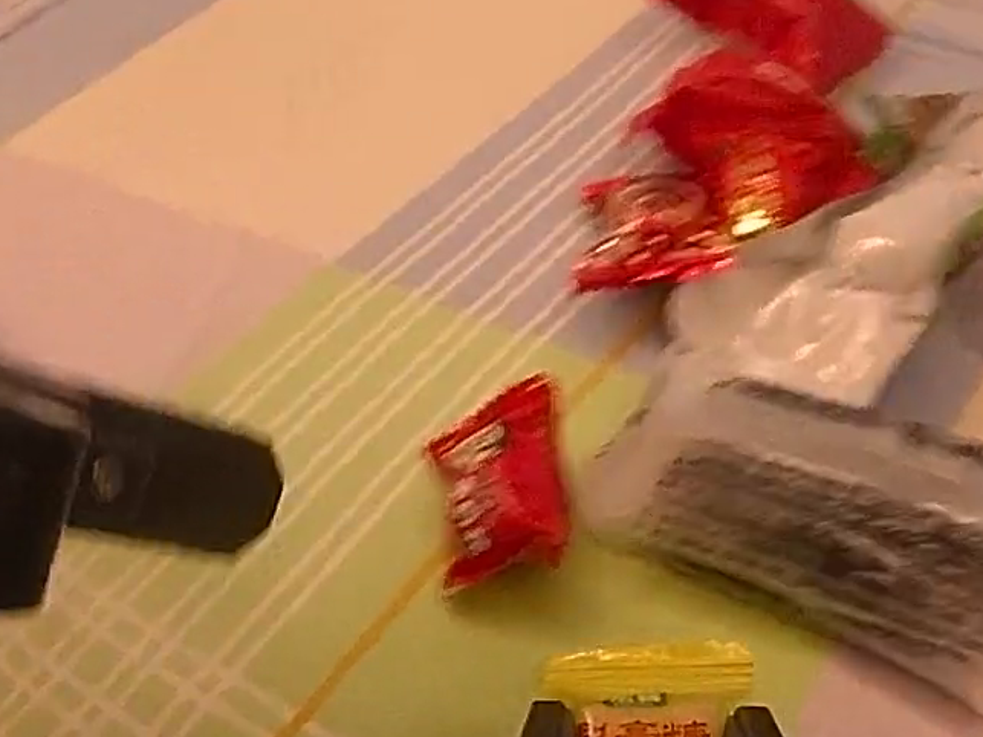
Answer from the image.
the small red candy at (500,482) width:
2 cm.
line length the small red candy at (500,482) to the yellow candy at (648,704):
7 cm.
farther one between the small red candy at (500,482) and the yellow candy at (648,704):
The small red candy.
